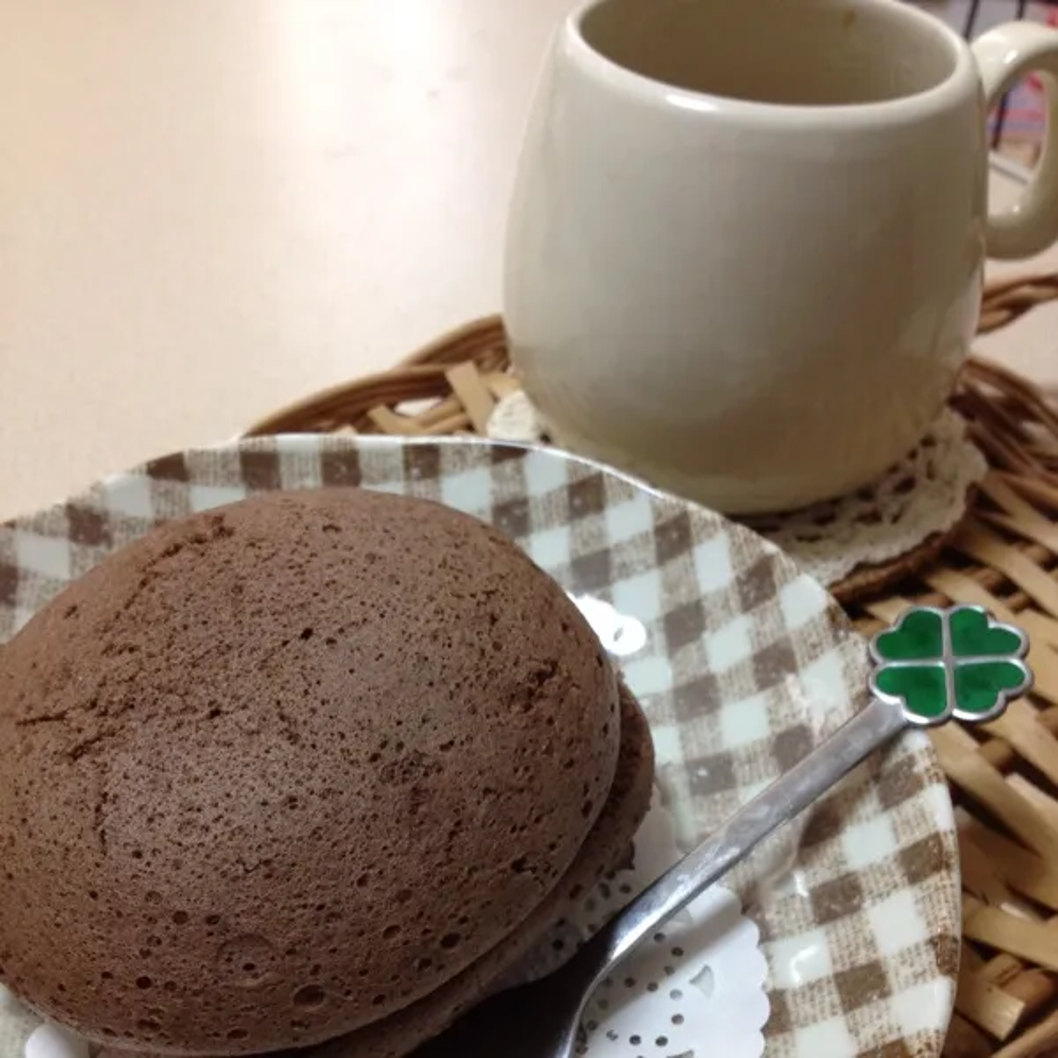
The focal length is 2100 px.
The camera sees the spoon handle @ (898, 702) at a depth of 31.6 centimeters.
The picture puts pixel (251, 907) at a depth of 27.6 centimeters.
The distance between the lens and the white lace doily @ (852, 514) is 37.2 centimeters.
